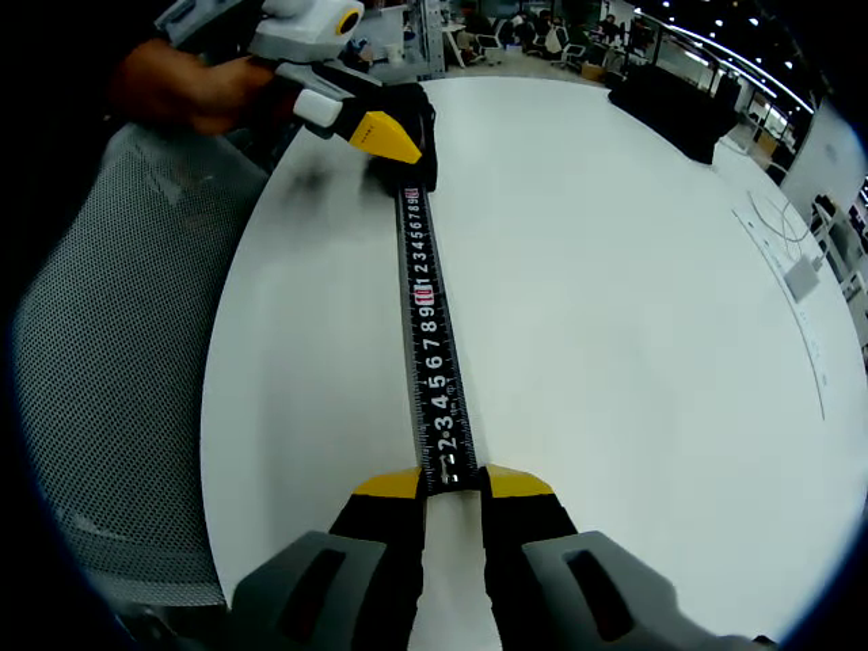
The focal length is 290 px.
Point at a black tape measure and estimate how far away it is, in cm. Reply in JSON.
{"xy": [441, 423], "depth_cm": 12.1}
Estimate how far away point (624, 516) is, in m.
0.104
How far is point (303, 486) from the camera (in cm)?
12.3
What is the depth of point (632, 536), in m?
0.098
